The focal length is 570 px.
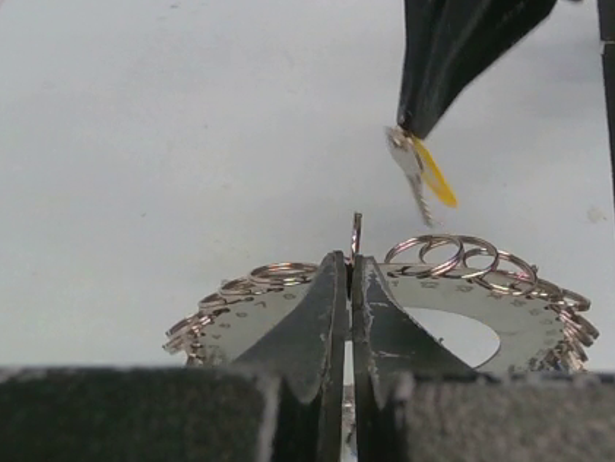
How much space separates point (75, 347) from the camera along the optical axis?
467 millimetres

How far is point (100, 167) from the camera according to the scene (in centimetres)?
55.8

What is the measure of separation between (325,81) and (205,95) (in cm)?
12.3

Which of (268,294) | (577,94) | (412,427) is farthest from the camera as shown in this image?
(577,94)

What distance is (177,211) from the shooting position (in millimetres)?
514

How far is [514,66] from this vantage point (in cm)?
52.3

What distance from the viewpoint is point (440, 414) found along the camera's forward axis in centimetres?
3.3

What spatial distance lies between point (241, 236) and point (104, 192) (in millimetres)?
147

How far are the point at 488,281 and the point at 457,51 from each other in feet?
0.298

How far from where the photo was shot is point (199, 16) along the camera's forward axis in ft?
2.120

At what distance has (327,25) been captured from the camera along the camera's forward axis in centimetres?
59.9

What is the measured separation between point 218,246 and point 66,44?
13.73 inches

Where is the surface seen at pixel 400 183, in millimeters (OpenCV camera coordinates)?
(80, -41, 482)

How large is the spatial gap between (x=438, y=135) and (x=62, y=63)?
0.427 metres

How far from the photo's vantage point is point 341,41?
0.584m

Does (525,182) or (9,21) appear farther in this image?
(9,21)

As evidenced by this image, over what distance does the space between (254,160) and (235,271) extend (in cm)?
11.2

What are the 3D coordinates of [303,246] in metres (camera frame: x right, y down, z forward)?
(-0.003, 0.012, 0.472)

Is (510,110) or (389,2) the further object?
(389,2)

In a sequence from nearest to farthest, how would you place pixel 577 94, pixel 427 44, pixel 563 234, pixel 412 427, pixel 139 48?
pixel 412 427, pixel 427 44, pixel 563 234, pixel 577 94, pixel 139 48

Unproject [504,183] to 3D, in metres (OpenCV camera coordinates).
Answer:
(0.164, -0.040, 0.462)

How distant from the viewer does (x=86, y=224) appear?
0.526 m

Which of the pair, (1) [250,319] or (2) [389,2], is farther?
(2) [389,2]
